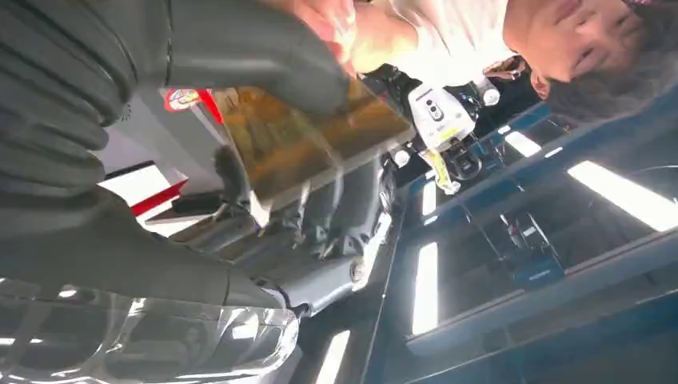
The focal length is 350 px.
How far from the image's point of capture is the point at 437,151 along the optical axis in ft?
6.53

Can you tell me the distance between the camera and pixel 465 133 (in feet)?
6.30

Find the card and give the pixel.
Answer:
(308, 144)

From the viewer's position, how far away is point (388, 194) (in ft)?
17.81
